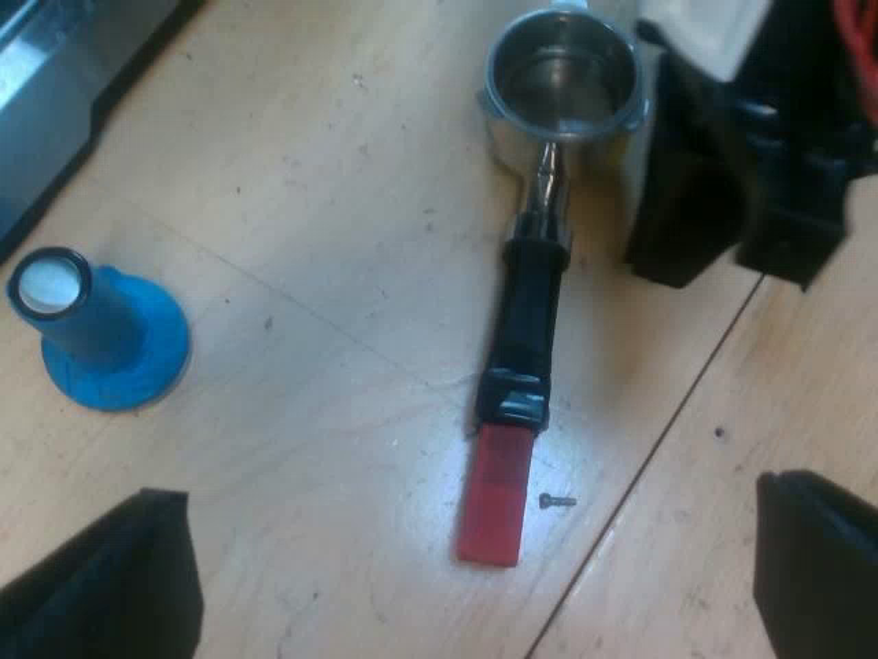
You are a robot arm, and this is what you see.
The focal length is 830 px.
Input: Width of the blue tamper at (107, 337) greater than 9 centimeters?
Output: no
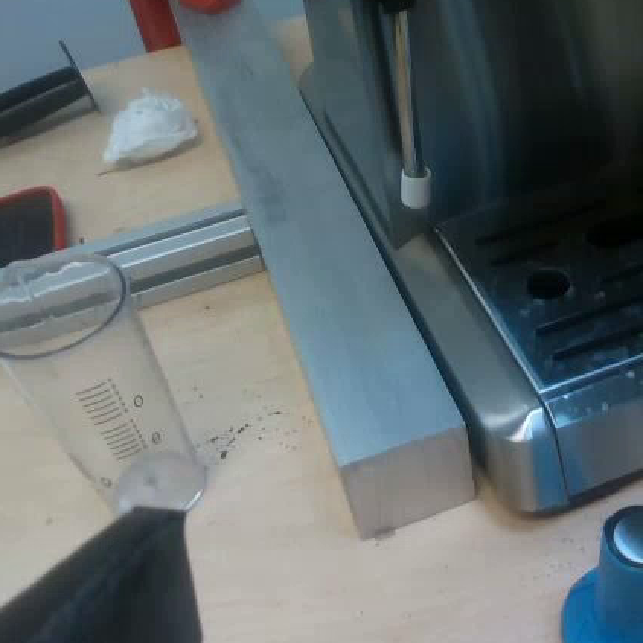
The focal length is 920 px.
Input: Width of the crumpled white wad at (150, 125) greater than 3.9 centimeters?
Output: yes
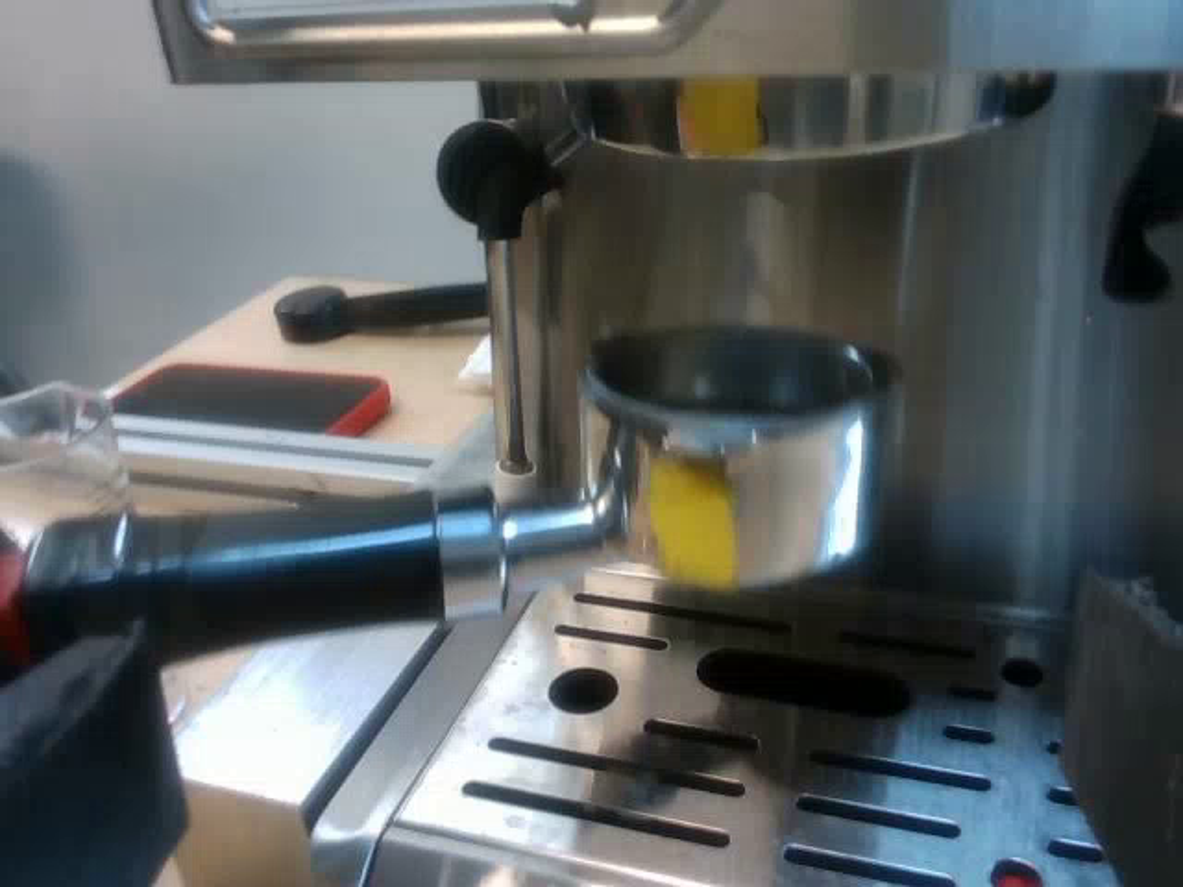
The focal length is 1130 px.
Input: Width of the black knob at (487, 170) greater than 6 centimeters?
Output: no
